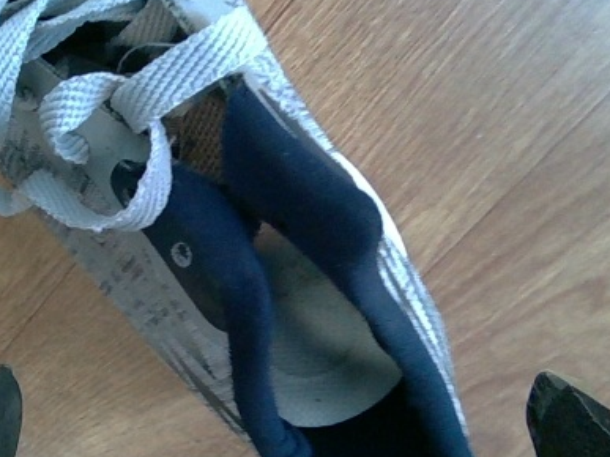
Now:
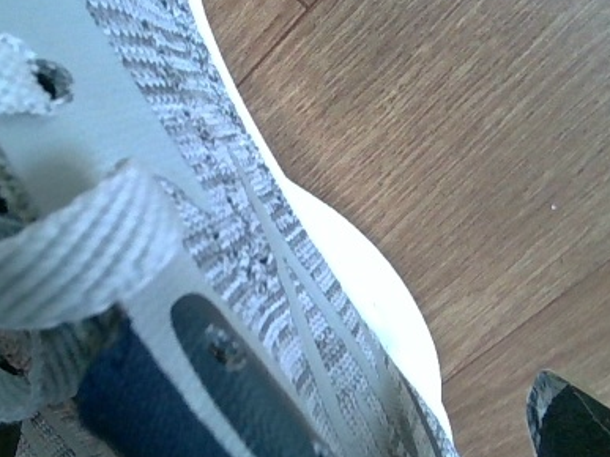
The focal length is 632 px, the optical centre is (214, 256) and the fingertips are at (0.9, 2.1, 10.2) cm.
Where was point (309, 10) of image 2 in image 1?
out of view
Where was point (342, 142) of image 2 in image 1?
[324, 92]
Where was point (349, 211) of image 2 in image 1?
[334, 143]
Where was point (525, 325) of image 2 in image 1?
[470, 233]
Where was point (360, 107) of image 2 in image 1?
[335, 65]
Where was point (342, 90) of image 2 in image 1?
[322, 53]
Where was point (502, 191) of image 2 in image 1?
[441, 125]
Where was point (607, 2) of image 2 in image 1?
out of view
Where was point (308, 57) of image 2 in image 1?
[297, 30]
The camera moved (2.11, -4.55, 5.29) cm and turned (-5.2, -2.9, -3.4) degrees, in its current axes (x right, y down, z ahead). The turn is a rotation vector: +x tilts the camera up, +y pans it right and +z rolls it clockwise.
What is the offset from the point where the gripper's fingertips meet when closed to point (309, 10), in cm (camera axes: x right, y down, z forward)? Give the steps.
In image 1: out of view, so can't triangulate
Depth ≈ 14.3 cm
Right of the camera = (x - centre x) * depth / focal length = (309 - 214) * 14.3 / 632 = 2.1 cm
Down from the camera = (y - centre y) * depth / focal length = (10 - 256) * 14.3 / 632 = -5.6 cm
Offset = (right, down, depth) - fingertips = (2.1, -5.6, 14.3) - (0.9, 2.1, 10.2) = (1.2, -7.7, 4.1) cm
Is that point where the fingertips would close? no
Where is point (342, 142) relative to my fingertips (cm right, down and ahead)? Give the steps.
In image 1: (324, 92)
Lens distortion: small
With the camera's turn undone = (324, 92) rotated by (5.2, 2.9, 3.4) degrees = (373, 35)
Parallax in y = 35 - 142 = -107 px
Pixels from centre = 35 - 256 = -221 px
Depth = (focal length * move down - pixels from centre * move ahead) / parallax = (632 * (-4.55) - (-221) * 5.29) / (-107) = (-2875.6 - (-1169.09)) / (-107) = -1706.51 / (-107) = 15.9 cm
Right of the camera = (x - centre x) * depth / focal length = (342 - 214) * 15.9 / 632 = 3.2 cm
Down from the camera = (y - centre y) * depth / focal length = (142 - 256) * 15.9 / 632 = -2.9 cm
Offset = (right, down, depth) - fingertips = (3.2, -2.9, 15.9) - (0.9, 2.1, 10.2) = (2.3, -5.0, 5.7) cm
Is that point where the fingertips would close? no
